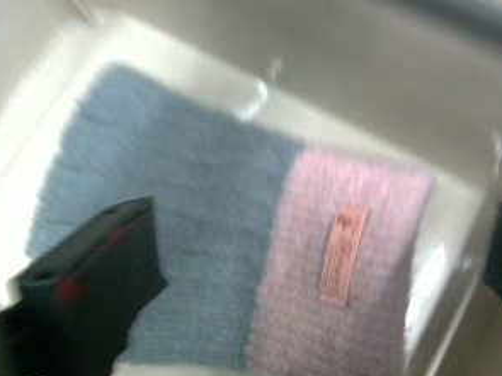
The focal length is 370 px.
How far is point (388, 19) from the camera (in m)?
0.109
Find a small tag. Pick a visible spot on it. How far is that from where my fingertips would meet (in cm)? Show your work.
Where the fingertips would meet: pixel (319, 229), depth ~ 11.4 cm
Small tag: pixel (349, 225), depth ~ 12.5 cm
Ahead = object depth - fingertip depth = 12.5 - 11.4 = 1.1 cm
Right of the fingertips ~ 1.1 cm
Down from the fingertips ~ 0.0 cm
Straight-line distance = sqrt(ahead**2 + right**2 + down**2) = sqrt(1.1**2 + 1.1**2 + 0.0**2) = 1.6 cm
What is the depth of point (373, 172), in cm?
12.7
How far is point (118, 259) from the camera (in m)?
0.076
